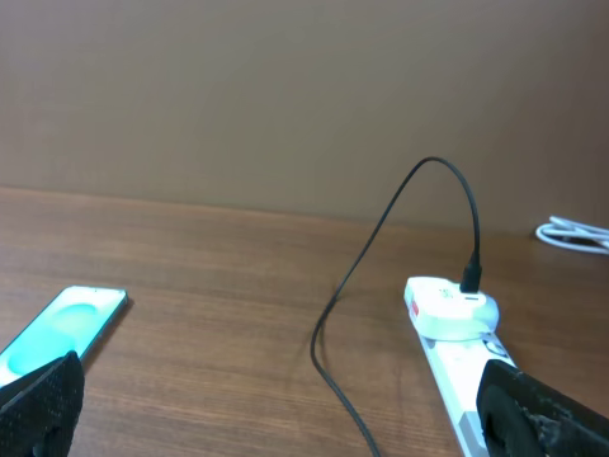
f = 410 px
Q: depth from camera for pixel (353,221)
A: About 63.8 centimetres.
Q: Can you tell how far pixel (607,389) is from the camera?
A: About 36.2 centimetres.
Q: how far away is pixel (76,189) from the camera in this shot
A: About 65.4 centimetres.
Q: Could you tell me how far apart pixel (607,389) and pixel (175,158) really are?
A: About 57.6 centimetres.
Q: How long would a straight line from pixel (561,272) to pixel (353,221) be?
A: About 27.9 centimetres.
